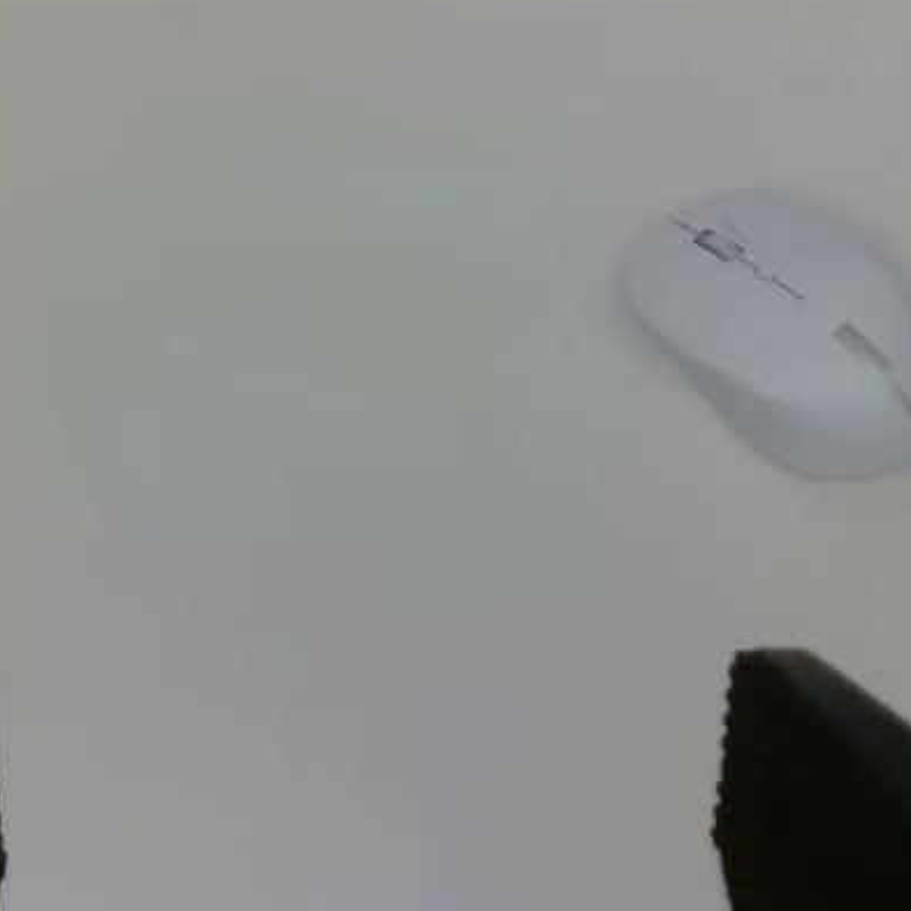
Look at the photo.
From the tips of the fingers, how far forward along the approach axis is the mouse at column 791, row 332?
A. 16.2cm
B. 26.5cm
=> B.
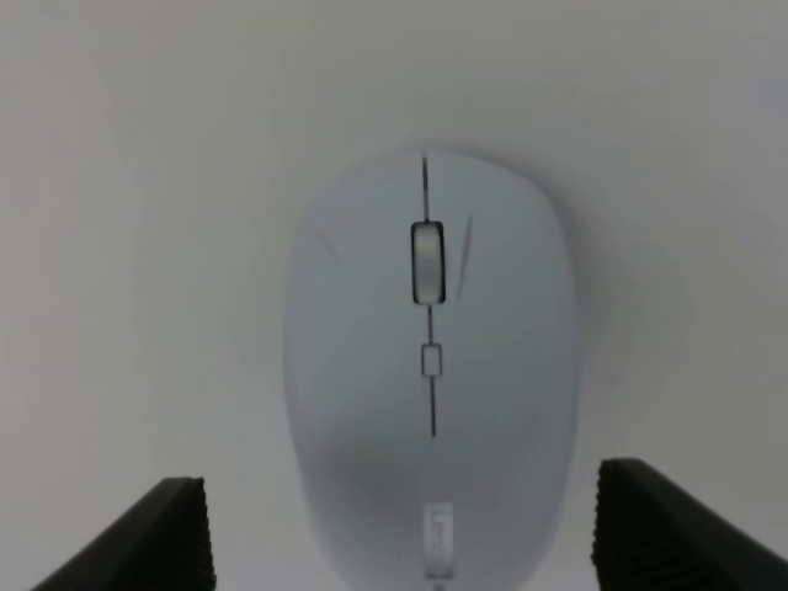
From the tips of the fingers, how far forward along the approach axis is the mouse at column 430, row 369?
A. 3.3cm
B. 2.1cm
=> B.
